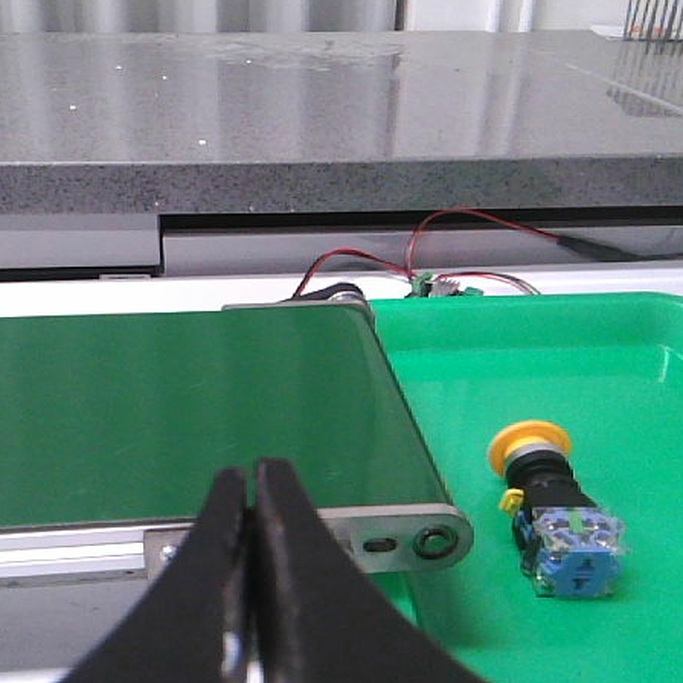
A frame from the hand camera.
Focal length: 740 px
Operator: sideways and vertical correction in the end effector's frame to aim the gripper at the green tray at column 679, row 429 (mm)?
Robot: 223 millimeters to the right / 121 millimeters down.
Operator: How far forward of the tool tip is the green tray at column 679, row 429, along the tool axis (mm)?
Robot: 246 millimeters.
